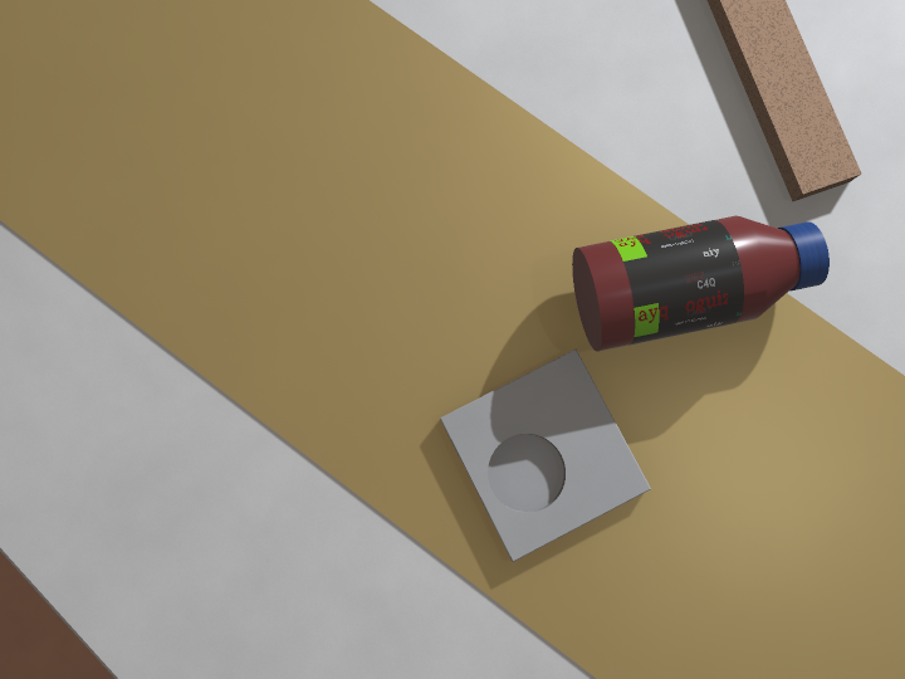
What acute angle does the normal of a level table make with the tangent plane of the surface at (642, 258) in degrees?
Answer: 67 deg
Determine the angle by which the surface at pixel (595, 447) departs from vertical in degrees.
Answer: 90 deg
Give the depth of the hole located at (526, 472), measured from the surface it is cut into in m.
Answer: 0.007 m
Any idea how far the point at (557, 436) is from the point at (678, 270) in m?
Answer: 0.094 m
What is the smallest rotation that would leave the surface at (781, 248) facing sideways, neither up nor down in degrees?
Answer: 61 deg
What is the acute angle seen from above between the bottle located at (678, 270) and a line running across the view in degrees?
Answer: 12 deg
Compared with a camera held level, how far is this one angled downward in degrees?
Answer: 82 deg
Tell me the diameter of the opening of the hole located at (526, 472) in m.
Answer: 0.036 m
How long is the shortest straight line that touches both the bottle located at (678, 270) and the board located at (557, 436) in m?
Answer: 0.007 m
